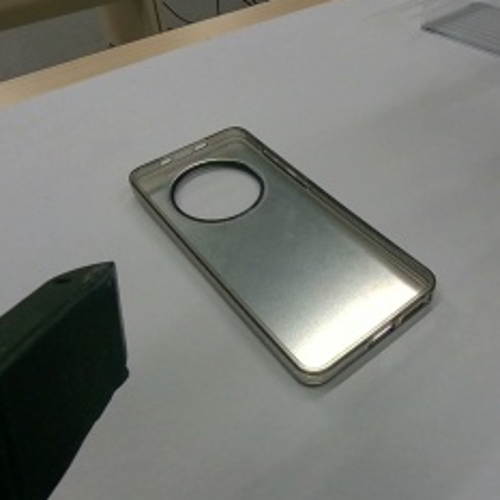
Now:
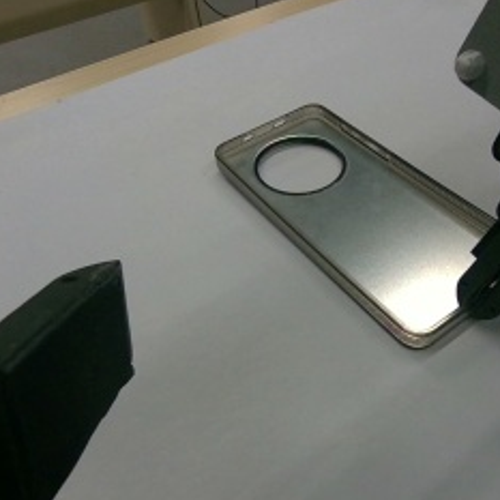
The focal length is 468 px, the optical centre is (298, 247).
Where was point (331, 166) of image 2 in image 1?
[249, 191]
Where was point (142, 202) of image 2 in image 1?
[51, 229]
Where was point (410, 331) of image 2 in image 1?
[307, 368]
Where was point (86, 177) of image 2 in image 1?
out of view
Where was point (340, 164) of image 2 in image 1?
[258, 189]
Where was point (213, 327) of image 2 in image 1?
hidden
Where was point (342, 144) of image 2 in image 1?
[262, 168]
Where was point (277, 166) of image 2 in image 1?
[195, 191]
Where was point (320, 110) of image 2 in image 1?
[243, 133]
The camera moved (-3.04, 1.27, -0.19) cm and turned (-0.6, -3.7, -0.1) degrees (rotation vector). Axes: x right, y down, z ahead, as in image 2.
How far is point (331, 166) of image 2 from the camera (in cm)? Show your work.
In image 1: (249, 191)
Lens distortion: small
Corrected for the turn = (249, 191) rotated by (0.6, 3.7, 0.1) degrees = (279, 186)
Disparity in x = 279 - 331 = -52 px
Pixels from centre = 279 - 298 = -19 px
Depth = (focal length × move right - pixels from centre × move ahead) / disparity = (468 × (-3.04) - (-19) × (-0.19)) / (-52) = (-1422.72 - 3.61) / (-52) = -1426.33 / (-52) = 27.4 cm
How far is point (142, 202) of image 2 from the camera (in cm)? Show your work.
In image 1: (51, 229)
Lens distortion: small
Corrected for the turn = (51, 229) rotated by (0.6, 3.7, 0.1) degrees = (88, 224)
Disparity in x = 88 - 142 = -54 px
Pixels from centre = 88 - 298 = -210 px
Depth = (focal length × move right - pixels from centre × move ahead) / disparity = (468 × (-3.04) - (-210) × (-0.19)) / (-54) = (-1422.72 - 39.9) / (-54) = -1462.62 / (-54) = 27.1 cm
